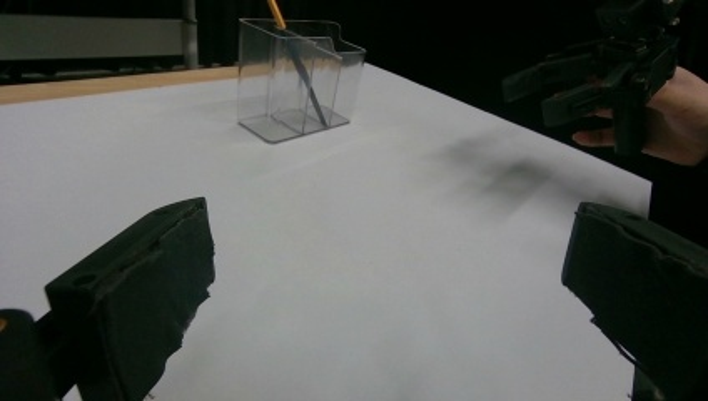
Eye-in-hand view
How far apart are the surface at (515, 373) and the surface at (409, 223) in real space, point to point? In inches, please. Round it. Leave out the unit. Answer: 5
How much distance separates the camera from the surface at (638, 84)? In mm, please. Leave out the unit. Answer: 285
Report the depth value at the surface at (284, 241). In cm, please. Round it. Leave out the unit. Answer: 25
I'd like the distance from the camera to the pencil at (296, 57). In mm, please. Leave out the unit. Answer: 327
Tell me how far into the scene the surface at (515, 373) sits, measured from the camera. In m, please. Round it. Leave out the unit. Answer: 0.20
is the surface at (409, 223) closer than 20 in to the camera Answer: Yes
